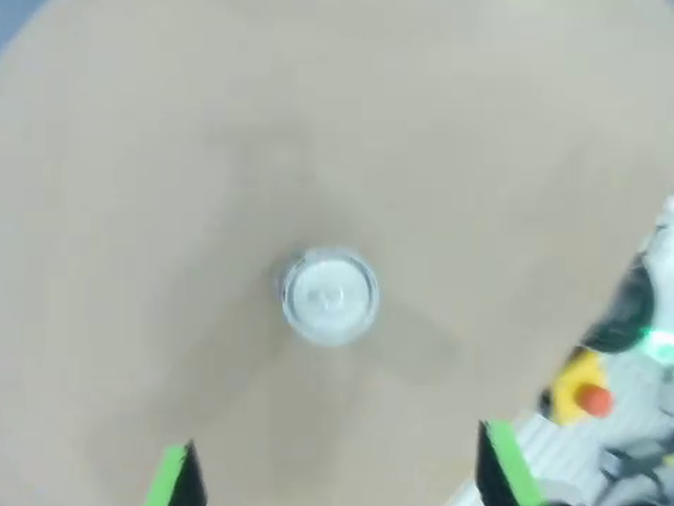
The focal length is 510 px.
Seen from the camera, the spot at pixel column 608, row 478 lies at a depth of 657 mm.
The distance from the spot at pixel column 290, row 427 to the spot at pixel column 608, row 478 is 551 mm.
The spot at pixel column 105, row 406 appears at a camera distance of 392 mm.
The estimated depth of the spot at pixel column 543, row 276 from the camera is 467 mm.
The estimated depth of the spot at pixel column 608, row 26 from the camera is 471 mm.
